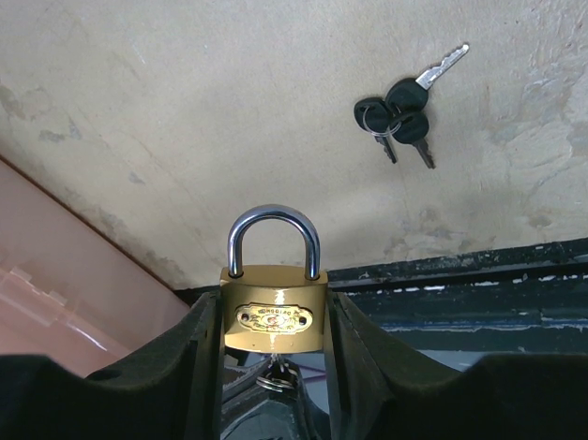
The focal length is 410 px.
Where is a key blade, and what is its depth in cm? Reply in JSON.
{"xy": [431, 74], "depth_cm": 22.7}
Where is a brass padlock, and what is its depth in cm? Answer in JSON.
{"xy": [274, 294], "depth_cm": 13.3}
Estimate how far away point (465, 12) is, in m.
0.20
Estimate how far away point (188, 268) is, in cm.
52.8
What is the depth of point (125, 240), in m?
0.53
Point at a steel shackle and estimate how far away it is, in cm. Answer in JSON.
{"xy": [271, 211], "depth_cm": 13.0}
